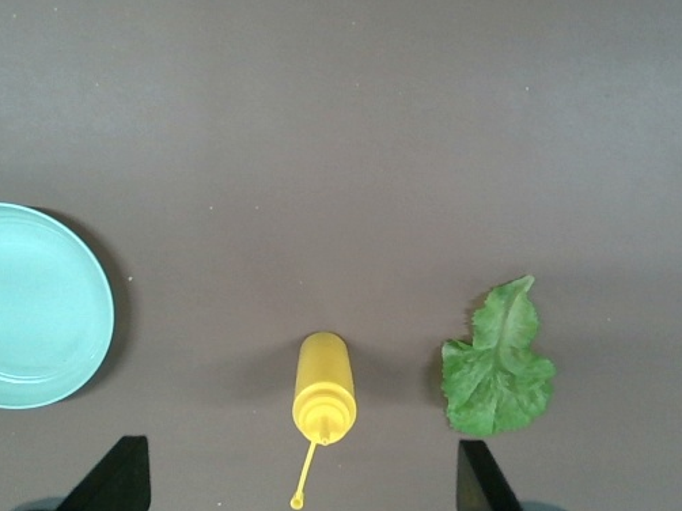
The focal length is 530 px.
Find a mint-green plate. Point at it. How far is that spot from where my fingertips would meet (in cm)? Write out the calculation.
Where the fingertips would meet: at (308, 451), depth ≈ 16.4 cm
Mint-green plate: at (8, 299), depth ≈ 50.4 cm
Forward = object depth − fingertip depth = 50.4 − 16.4 = 34.0 cm
Right of the fingertips ≈ -31.2 cm
Down from the fingertips ≈ -2.2 cm
Distance = √(forward² + right² + down²) = √(34.0² + (-31.2)² + (-2.2)²) = 46.2 cm
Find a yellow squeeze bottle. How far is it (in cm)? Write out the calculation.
Pixel: (322, 408)
Edges: (295, 420), (353, 421)
Span in the image = √((353 − 295)² + (421 − 420)²) = 58 px
True span ≈ 4.3 cm
Distance = focal length × true span ÷ span in the image = 530 × 4.3 ÷ 58 = 39.3 cm
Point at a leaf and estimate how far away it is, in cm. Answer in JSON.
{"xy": [495, 379], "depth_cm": 53.0}
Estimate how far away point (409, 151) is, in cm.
49.8
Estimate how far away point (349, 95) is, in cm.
48.6
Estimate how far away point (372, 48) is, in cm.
48.0
